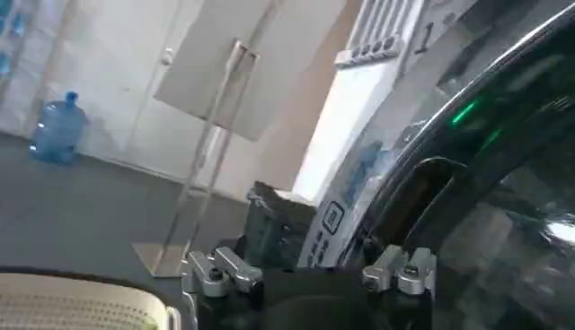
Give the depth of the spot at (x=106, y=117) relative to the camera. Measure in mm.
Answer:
2810mm.
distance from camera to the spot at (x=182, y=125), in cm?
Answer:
312.3cm.
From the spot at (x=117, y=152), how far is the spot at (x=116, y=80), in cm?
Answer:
69.3cm.
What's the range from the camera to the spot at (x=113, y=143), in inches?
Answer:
113.6in.
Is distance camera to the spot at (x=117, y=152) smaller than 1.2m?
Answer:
No.
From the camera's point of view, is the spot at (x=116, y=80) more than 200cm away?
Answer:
Yes.
